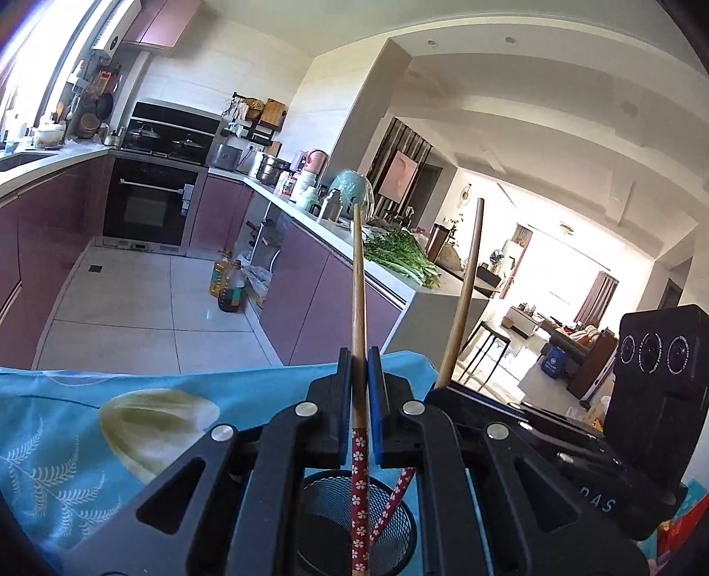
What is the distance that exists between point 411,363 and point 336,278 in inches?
21.74

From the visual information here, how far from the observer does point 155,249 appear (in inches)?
70.35

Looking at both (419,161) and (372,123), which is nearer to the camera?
(372,123)

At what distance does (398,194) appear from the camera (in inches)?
149.85

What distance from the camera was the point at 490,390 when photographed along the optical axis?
2372mm

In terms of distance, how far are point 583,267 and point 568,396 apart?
2.642m

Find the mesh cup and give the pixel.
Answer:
[319,518]

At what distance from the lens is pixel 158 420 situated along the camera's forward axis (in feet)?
0.611

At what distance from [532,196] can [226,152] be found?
4.438 m

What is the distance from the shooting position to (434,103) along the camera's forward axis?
92.93 inches

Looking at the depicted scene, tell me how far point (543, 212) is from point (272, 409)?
5.884 meters

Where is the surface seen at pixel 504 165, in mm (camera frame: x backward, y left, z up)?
(-3510, -2299, 1890)

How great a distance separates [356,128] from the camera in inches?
64.65

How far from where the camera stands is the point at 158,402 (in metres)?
0.200

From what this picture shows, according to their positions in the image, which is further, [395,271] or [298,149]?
[298,149]

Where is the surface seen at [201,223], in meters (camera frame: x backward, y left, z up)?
(-1.953, 1.288, 0.518)

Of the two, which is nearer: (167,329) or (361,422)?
(361,422)

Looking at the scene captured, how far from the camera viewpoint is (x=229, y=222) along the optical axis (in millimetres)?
2099
